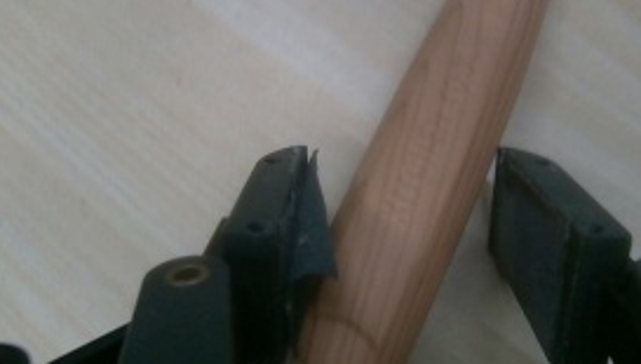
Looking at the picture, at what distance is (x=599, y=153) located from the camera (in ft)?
0.380

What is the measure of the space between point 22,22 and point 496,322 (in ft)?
0.493

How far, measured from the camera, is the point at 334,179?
0.408 ft

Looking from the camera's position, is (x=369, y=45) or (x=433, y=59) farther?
(x=369, y=45)

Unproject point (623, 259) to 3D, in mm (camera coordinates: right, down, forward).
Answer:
(40, 10, 65)

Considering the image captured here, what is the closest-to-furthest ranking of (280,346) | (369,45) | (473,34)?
1. (280,346)
2. (473,34)
3. (369,45)

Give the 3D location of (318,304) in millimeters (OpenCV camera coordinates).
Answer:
(0, 19, 82)

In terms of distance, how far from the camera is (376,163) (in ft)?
0.296

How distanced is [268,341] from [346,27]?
0.088 m

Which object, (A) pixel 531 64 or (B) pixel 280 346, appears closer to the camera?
(B) pixel 280 346

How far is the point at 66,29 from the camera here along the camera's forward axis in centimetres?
14.6

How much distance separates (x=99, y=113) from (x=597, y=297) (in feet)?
0.405

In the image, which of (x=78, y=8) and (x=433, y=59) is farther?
(x=78, y=8)

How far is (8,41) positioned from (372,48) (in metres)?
0.103

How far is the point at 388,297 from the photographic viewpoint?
0.267 ft

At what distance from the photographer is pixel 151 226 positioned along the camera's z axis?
129mm

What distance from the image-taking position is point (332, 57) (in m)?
0.132

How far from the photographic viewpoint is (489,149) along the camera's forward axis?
0.090 metres

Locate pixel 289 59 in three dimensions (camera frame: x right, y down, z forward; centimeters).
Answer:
(-0.8, -3.2, 13.3)

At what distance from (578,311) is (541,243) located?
11mm

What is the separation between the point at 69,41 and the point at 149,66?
0.026 meters

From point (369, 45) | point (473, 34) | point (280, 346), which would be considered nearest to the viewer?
point (280, 346)

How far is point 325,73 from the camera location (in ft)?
0.429
